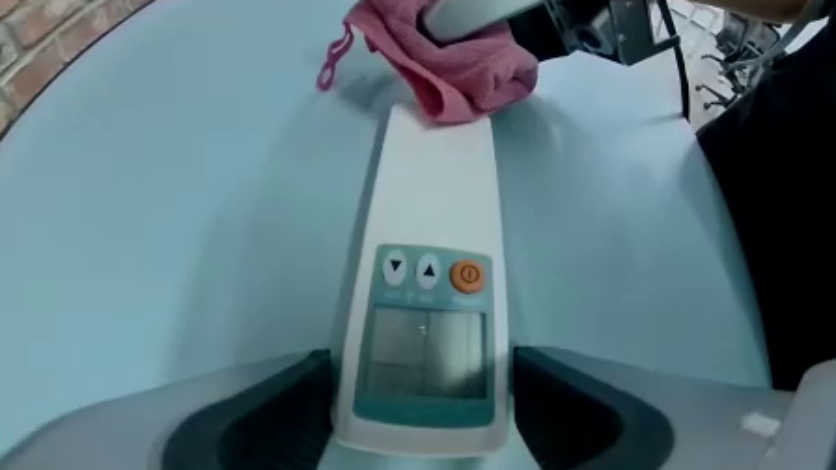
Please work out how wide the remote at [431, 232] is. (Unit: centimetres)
About 5.8 centimetres.
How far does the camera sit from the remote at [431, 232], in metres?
Estimated at 0.107 metres.
